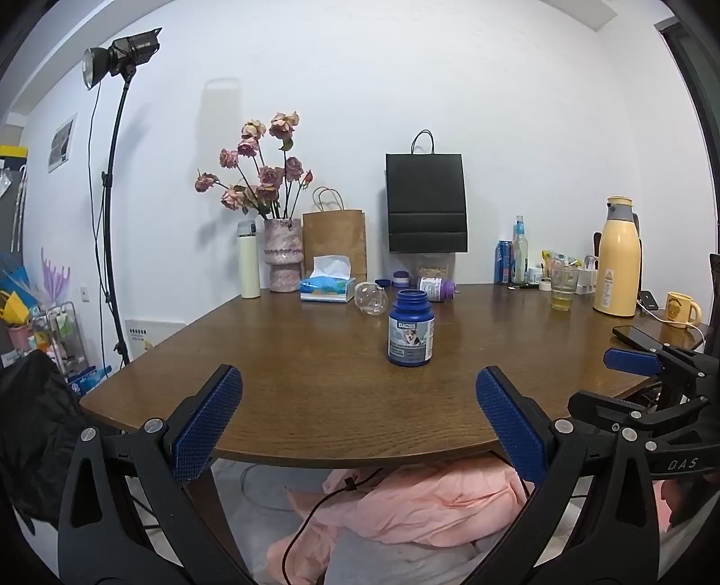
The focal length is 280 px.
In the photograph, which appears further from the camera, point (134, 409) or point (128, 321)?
point (128, 321)

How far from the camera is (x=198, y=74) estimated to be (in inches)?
31.80

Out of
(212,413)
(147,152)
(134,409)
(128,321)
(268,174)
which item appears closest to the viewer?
(212,413)

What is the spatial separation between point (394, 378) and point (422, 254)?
61.1 cm

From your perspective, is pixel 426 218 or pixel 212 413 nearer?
pixel 212 413

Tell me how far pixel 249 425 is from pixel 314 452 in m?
0.079

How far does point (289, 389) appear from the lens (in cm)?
31.4

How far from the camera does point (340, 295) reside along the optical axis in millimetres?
725

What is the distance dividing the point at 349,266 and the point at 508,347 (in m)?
0.479

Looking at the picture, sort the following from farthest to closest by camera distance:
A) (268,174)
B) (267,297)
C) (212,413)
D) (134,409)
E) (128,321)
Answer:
(128,321) → (267,297) → (268,174) → (134,409) → (212,413)

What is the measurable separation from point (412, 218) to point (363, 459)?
73.6 centimetres

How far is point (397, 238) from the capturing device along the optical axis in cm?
84.0

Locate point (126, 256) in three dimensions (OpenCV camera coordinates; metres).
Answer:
(-1.073, -0.137, 0.950)

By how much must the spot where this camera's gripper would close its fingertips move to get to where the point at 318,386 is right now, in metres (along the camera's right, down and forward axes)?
(-0.047, 0.088, 0.191)

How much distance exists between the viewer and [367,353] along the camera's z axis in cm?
41.8

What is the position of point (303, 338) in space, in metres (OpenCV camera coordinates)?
(-0.097, 0.092, 0.479)

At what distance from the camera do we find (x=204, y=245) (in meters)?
0.956

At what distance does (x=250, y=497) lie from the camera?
72.1cm

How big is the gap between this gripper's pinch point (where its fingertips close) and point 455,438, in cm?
16.3

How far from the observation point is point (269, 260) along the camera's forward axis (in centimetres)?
85.0

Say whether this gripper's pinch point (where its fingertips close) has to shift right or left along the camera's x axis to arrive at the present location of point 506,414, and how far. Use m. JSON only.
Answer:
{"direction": "right", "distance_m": 0.051}

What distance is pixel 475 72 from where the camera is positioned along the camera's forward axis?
32.39 inches

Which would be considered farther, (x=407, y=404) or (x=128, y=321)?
(x=128, y=321)

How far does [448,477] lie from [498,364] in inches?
7.20

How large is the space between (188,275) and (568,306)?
4.265 ft

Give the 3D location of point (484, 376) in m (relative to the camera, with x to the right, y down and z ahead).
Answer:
(0.052, 0.037, 0.100)

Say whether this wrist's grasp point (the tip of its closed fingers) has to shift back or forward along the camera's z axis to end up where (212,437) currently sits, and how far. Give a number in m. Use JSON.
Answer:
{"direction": "back", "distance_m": 0.055}
